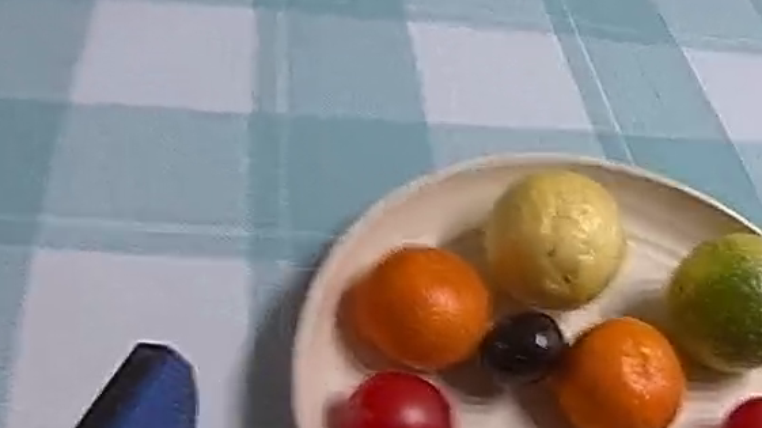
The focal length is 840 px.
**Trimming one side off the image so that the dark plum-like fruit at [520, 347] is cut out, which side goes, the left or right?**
Right

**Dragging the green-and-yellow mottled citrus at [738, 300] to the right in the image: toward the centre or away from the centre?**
Away from the centre

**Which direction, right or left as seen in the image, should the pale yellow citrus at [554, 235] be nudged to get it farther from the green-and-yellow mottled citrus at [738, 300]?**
Left

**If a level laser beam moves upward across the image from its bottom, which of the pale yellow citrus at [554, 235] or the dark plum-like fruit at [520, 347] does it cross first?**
The dark plum-like fruit

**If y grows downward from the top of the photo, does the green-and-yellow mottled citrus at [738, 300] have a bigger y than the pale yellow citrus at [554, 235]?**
Yes

